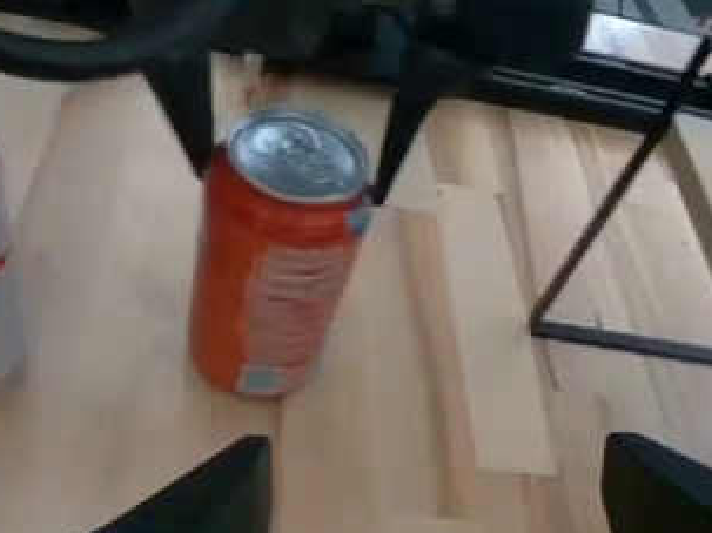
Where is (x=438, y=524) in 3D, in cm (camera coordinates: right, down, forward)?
(3.6, 11.4, 32.7)

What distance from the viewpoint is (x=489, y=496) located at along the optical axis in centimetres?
34.2

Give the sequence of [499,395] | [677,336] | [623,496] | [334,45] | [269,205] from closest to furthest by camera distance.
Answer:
[623,496], [269,205], [499,395], [677,336], [334,45]

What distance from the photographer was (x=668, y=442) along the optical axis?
38.9cm

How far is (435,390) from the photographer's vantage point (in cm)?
37.7

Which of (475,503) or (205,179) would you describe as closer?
(205,179)

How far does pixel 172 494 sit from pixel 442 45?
0.192m

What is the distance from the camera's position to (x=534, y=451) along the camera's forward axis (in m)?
0.365

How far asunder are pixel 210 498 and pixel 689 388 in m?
0.399

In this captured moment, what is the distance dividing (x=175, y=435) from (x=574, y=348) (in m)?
0.222

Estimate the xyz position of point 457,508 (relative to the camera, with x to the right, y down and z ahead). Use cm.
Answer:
(4.6, 10.9, 33.5)

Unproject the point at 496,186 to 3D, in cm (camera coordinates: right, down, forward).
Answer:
(9.3, -5.1, 50.5)

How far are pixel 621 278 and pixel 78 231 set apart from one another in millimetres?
316

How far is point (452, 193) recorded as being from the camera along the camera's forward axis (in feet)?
1.601

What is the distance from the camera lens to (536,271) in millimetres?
457

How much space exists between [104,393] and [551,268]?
10.52 inches

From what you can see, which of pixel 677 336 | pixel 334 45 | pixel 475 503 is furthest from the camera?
pixel 334 45

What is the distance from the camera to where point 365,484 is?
33.2cm

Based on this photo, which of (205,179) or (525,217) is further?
(525,217)

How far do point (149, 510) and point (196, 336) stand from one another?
26.4 cm

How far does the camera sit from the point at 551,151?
1.798ft

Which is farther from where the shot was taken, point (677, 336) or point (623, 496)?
point (677, 336)

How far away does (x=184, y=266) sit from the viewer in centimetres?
39.6
